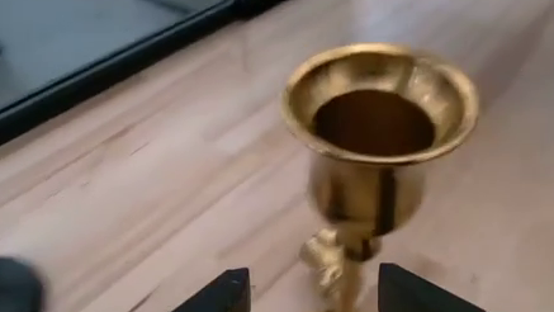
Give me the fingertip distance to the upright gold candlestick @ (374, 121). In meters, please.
0.048 m.

